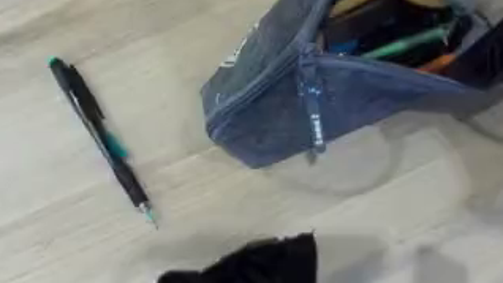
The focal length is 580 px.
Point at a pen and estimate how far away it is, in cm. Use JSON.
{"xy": [81, 98], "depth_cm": 43.1}
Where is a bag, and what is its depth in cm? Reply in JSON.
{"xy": [293, 95], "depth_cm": 38.4}
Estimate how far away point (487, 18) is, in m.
0.482
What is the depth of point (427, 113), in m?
0.468
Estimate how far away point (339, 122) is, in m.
0.436
